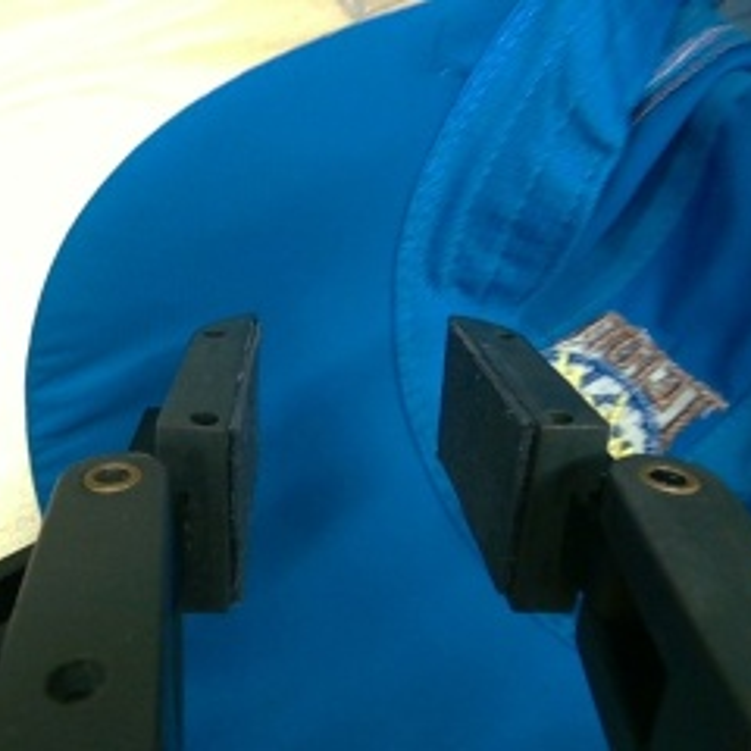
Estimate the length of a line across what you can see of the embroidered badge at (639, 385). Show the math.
True size ≈ 3.0 cm
Endpoints: (596, 323), (675, 436)
Apparent size = sqrt((675 - 596)^2 + (436 - 323)^2) = 138 px
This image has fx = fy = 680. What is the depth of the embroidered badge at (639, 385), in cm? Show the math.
Distance = focal length * true size / apparent size = 680 * 3.0 / 138 = 14.8 cm
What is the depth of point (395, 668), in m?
0.119
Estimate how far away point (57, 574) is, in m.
0.060
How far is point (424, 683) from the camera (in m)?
0.118
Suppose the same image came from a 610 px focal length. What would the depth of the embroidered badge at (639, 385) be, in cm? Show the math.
Distance = focal length * true size / apparent size = 610 * 3.0 / 138 = 13.3 cm
